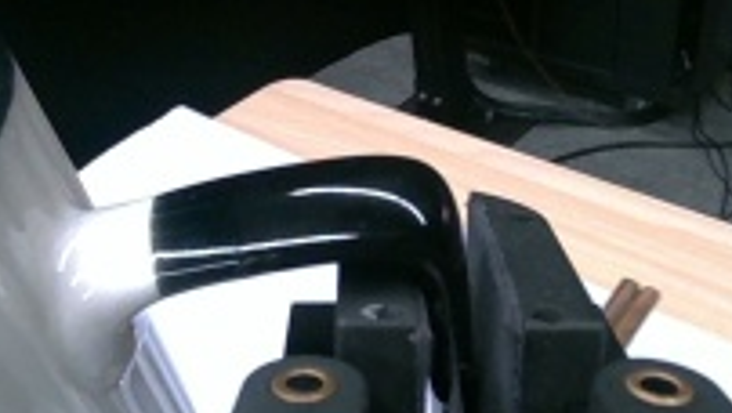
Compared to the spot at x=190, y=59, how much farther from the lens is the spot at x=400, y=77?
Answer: 429mm
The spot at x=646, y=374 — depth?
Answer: 70mm
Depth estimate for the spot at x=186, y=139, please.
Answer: 515mm
